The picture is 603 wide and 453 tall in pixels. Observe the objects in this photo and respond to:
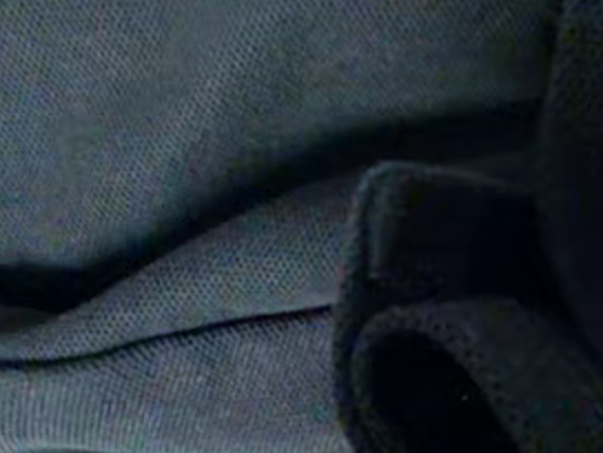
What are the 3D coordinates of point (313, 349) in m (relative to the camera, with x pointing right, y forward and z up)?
(0.002, 0.109, -0.018)

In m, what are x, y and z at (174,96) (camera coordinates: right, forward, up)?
(-0.017, 0.107, 0.018)

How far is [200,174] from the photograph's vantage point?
11.0cm

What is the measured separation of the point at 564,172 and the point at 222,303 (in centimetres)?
5.4

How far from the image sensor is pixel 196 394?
11.6 centimetres

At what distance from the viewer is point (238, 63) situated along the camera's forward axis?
101 mm

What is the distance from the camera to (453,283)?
0.09 meters

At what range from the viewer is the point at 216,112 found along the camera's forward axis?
4.14 inches

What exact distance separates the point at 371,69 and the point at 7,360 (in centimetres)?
7.7

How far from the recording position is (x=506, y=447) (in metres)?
0.08

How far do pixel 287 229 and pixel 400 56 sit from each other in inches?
1.15

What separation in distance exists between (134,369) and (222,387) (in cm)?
1.5

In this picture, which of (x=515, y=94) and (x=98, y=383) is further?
(x=98, y=383)

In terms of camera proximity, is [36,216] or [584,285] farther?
[36,216]

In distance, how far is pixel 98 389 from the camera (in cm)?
12.1

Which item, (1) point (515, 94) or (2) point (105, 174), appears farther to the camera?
(2) point (105, 174)

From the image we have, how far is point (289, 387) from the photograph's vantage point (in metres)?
0.11

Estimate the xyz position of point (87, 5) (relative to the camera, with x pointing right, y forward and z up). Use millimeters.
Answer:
(-29, 107, 31)

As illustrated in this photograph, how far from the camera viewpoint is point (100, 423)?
12.3cm

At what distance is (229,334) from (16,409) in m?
0.04
